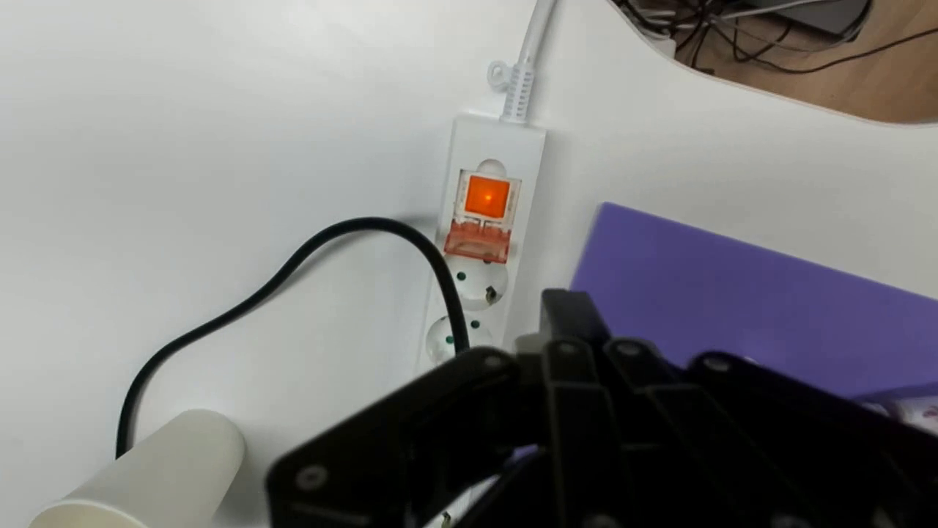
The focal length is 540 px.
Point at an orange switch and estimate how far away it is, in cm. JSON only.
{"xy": [486, 195], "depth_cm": 29.0}
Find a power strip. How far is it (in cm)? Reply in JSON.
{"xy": [496, 149], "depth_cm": 28.0}
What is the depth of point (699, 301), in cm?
33.7
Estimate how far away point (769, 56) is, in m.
0.965
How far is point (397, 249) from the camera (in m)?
0.344
